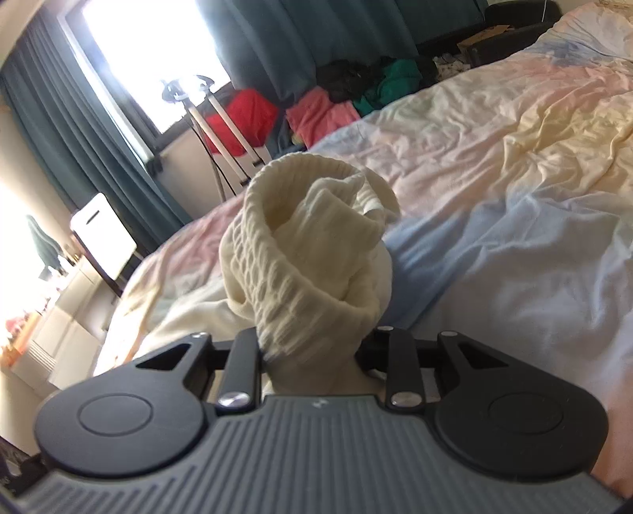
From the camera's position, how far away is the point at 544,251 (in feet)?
0.676

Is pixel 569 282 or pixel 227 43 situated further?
pixel 227 43

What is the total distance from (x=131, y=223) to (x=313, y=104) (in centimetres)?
145.7

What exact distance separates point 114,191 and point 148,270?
1.492m

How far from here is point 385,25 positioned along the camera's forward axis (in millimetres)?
1233

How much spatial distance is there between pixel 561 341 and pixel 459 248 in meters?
0.141

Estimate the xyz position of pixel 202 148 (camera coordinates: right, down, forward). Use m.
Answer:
(-0.737, -0.625, 1.642)

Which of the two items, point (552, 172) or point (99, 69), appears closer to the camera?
point (552, 172)

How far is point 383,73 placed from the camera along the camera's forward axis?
110.4cm

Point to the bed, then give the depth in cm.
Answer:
(494, 189), 30.3 cm

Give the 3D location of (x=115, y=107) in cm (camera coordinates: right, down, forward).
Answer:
(-138.9, -95.5, 145.0)

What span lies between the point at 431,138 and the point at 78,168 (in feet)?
7.356

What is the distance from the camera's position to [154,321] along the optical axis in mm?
501

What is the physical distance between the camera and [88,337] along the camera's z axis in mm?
1077

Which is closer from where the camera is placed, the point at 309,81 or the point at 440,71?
the point at 440,71

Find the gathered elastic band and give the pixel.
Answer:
[273,253]

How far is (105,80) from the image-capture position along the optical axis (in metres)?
1.342

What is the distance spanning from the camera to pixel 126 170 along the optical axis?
155.9 cm

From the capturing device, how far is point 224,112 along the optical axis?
1208mm
